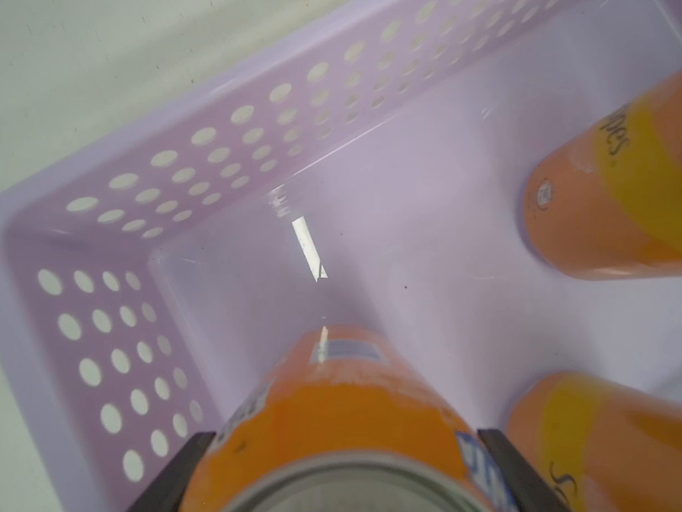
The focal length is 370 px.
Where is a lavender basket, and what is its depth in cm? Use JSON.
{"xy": [310, 196], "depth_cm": 19.4}
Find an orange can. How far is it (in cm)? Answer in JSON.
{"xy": [656, 470], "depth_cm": 10.7}
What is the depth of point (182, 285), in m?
0.185
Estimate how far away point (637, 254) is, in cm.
13.5
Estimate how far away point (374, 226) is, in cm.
19.4
